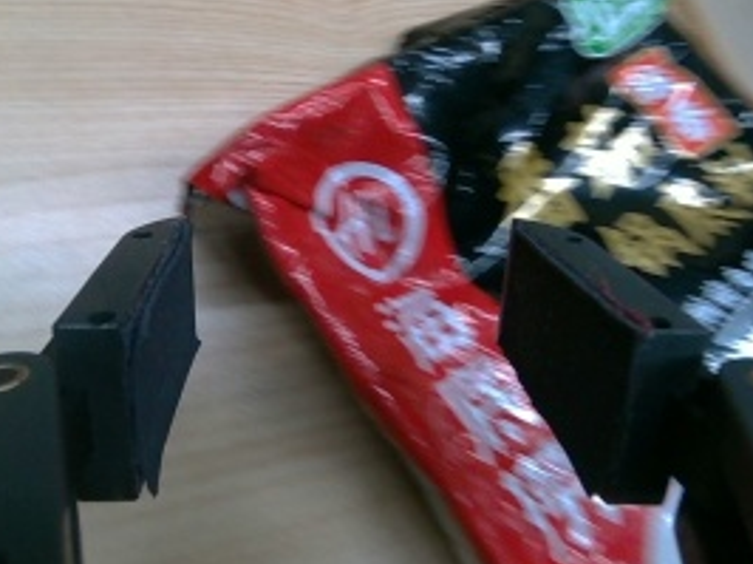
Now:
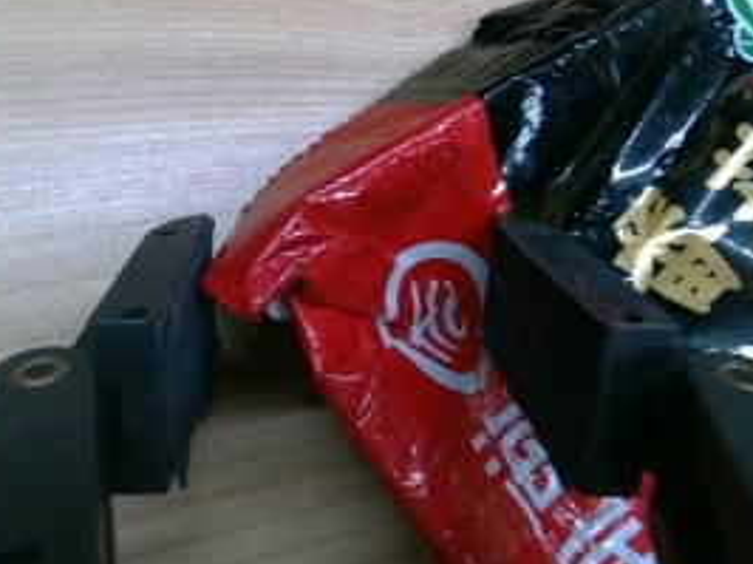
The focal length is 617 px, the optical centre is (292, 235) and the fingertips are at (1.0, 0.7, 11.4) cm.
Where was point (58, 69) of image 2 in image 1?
[82, 60]
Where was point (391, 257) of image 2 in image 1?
[326, 169]
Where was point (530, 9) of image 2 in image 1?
[436, 24]
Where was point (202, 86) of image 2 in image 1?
[188, 75]
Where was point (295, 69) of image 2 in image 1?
[260, 66]
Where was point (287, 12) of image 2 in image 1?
[256, 27]
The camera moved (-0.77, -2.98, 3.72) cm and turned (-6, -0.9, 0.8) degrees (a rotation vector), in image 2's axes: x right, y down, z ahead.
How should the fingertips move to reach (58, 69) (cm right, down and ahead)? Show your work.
Match in image 1: (82, 60)
Lens distortion: small
Corrected for the turn = (82, 60) rotated by (6, 0.9, -0.8) degrees = (82, -8)
Parallax in y = -8 − 69 = -77 px
Pixels from centre = -8 − 235 = -243 px
Depth = (focal length × move down − pixels from centre × move ahead) ÷ parallax = (617 × (-2.98) − (-243) × 3.72) ÷ (-77) = (-1838.66 − (-903.96)) ÷ (-77) = -934.7 ÷ (-77) = 12.1 cm
Right of the camera = (x − centre x) × depth ÷ focal length = (58 − 292) × 12.1 ÷ 617 = -4.6 cm
Down from the camera = (y − centre y) × depth ÷ focal length = (69 − 235) × 12.1 ÷ 617 = -3.3 cm
From the fingertips = (right, down, depth) − fingertips = (-4.6, -3.3, 12.1) − (1.0, 0.7, 11.4) = (-5.6, -4.0, 0.7) cm
Between the fingers? no
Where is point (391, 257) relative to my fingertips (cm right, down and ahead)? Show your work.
Match in image 1: (326, 169)
Lens distortion: small
Corrected for the turn = (326, 169) rotated by (6, 0.9, -0.8) degrees = (335, 102)
Parallax in y = 102 − 257 = -155 px
Pixels from centre = 102 − 235 = -133 px
Depth = (focal length × move down − pixels from centre × move ahead) ÷ parallax = (617 × (-2.98) − (-133) × 3.72) ÷ (-155) = (-1838.66 − (-494.76)) ÷ (-155) = -1343.9 ÷ (-155) = 8.7 cm
Right of the camera = (x − centre x) × depth ÷ focal length = (391 − 292) × 8.7 ÷ 617 = 1.4 cm
Down from the camera = (y − centre y) × depth ÷ focal length = (257 − 235) × 8.7 ÷ 617 = 0.3 cm
From the fingertips = (right, down, depth) − fingertips = (1.4, 0.3, 8.7) − (1.0, 0.7, 11.4) = (0.4, -0.4, -2.7) cm
Between the fingers? maybe
